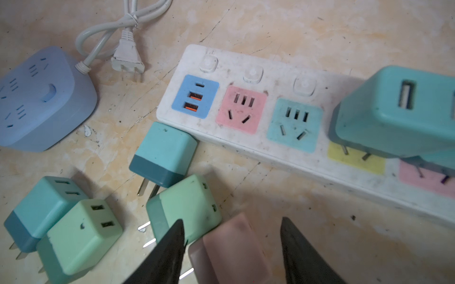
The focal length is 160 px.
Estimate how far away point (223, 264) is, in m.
0.103
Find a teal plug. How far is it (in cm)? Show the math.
Pixel: (165, 153)
Endpoints: (141, 143), (188, 167)
Span in pixels = √((188 − 141)² + (167 − 143)²) = 53 px
True span ≈ 4.5 cm
Depth = focal length × true span ÷ span in pixels = 160 × 4.5 ÷ 53 = 13.6 cm
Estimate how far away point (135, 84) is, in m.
0.192
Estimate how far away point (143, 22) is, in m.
0.202
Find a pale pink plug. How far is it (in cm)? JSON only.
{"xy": [230, 252], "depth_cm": 10.4}
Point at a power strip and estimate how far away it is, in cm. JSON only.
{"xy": [230, 71], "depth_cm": 14.0}
